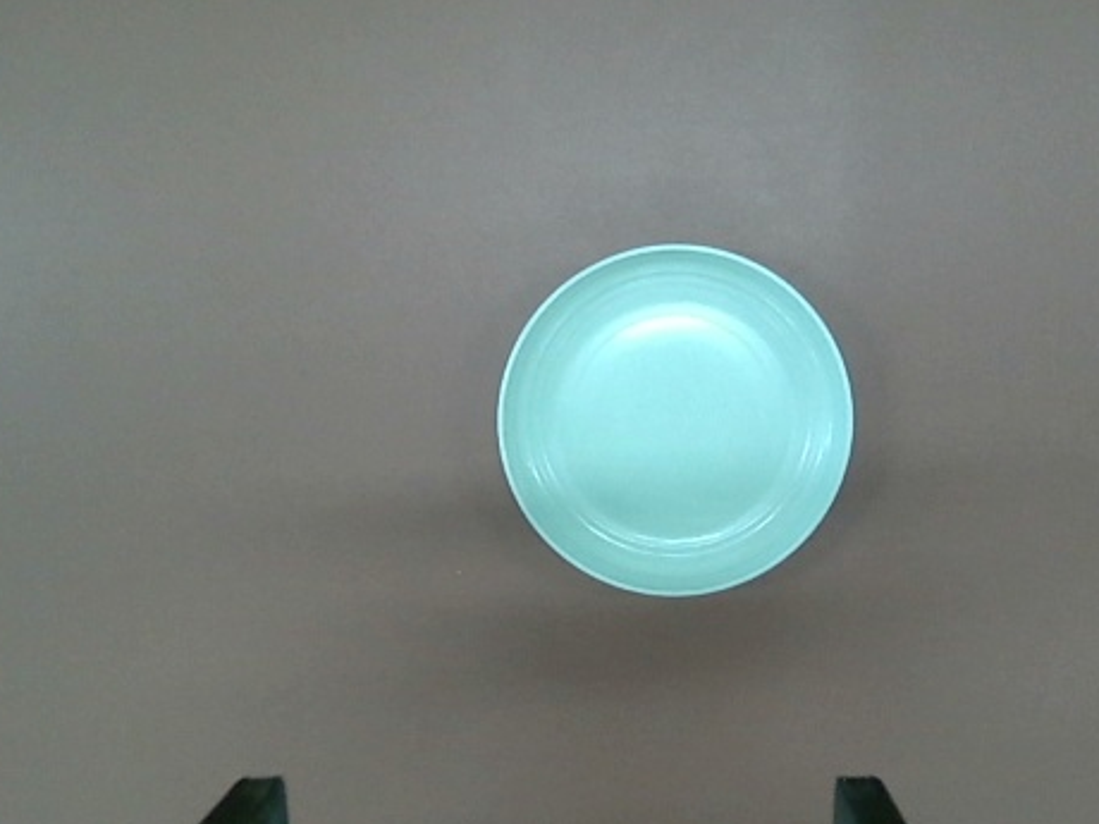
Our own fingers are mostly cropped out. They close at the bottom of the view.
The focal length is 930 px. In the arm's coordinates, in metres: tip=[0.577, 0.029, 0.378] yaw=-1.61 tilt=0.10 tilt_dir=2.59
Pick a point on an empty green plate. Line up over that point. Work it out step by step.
Empty green plate: pixel (679, 421)
Where the gripper would land: (635, 441)
Gap right in the picture ≈ 0.026 m
Gap up in the picture ≈ 0.011 m
Picture right, in the arm's axes = (cos(yaw), sin(yaw)) = (cos(-1.61), sin(-1.61)) = (-0.039, -0.999)
Picture up, in the arm's axes = (-sin(yaw), cos(yaw)) = (0.999, -0.039)
Move = gap right × picture right + gap up × picture up = 0.026 × (-0.039, -0.999) + 0.011 × (0.999, -0.039) = (0.010, -0.026) m
Goal = tip + move = (0.577, 0.029) + (0.010, -0.026) = (0.587, 0.003) m
Length of the move = √(0.010² + (-0.026)²) = 0.028 m
Lined up to begin with (within 0.02 m)? 0.028 ≥ 0.02, so no
